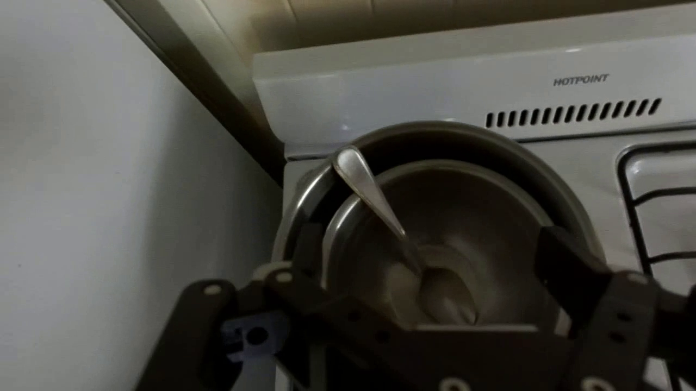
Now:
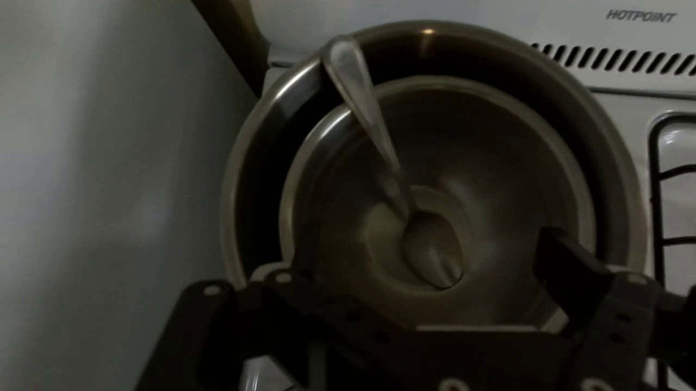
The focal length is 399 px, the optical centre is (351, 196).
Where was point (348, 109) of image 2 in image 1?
[358, 197]
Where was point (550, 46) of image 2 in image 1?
[514, 112]
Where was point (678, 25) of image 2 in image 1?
[614, 81]
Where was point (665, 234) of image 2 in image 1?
[649, 254]
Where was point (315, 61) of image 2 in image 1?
[328, 166]
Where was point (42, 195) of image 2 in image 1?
[125, 302]
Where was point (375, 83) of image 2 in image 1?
[375, 174]
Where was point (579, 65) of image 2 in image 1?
[542, 122]
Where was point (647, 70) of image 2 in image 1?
[600, 117]
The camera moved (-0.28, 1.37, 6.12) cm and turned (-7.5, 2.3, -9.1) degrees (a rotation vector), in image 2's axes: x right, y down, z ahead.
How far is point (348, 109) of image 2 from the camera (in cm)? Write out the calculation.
Same point in image 1: (358, 197)
Lens distortion: small
Corrected for the turn = (358, 197) rotated by (7.5, -2.3, 9.1) degrees = (346, 145)
Parallax in y = 145 − 109 = 36 px
Pixels from centre = 145 − 196 = -51 px
Depth = (focal length × move down − pixels from centre × move ahead) ÷ parallax = (399 × 1.37 − (-51) × 6.12) ÷ 36 = (546.63 − (-312.12)) ÷ 36 = 858.75 ÷ 36 = 23.9 cm
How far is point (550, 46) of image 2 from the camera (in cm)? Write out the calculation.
Same point in image 1: (514, 112)
Lens distortion: small
Corrected for the turn = (514, 112) rotated by (7.5, -2.3, 9.1) degrees = (516, 84)
Parallax in y = 84 − 46 = 38 px
Pixels from centre = 84 − 196 = -112 px
Depth = (focal length × move down − pixels from centre × move ahead) ÷ parallax = (399 × 1.37 − (-112) × 6.12) ÷ 38 = (546.63 − (-685.44)) ÷ 38 = 1232.07 ÷ 38 = 32.4 cm
